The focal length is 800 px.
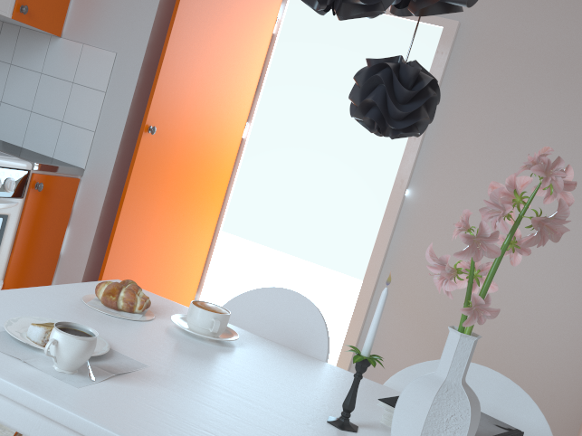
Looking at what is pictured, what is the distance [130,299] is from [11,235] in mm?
1782

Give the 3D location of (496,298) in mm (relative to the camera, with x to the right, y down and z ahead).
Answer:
(995, 389, 3931)

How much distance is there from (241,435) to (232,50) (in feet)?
9.78

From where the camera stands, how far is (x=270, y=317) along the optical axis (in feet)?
6.97

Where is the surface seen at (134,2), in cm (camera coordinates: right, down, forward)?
(-71, -97, 359)

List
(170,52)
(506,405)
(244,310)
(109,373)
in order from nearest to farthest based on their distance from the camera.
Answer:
(109,373)
(506,405)
(244,310)
(170,52)

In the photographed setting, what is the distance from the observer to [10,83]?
12.5ft

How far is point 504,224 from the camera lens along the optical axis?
133 centimetres

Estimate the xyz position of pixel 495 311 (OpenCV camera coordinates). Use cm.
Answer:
(34, 16, 135)

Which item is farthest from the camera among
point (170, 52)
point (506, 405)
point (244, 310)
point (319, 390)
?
point (170, 52)

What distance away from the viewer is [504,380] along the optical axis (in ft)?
6.10

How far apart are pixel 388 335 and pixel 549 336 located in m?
0.77

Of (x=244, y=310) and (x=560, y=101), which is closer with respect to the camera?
(x=244, y=310)

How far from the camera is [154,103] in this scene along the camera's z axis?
356cm

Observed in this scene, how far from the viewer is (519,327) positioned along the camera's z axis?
3890 mm

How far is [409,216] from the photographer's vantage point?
13.4ft

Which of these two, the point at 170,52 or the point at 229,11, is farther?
the point at 229,11

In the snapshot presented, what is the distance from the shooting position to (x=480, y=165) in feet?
13.0

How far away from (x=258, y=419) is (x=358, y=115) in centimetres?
61

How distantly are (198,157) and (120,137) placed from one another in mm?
518

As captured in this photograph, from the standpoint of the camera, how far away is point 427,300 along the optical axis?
4.04 meters

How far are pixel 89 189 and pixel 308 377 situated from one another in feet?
7.30

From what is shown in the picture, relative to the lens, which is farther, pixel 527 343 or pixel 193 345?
pixel 527 343
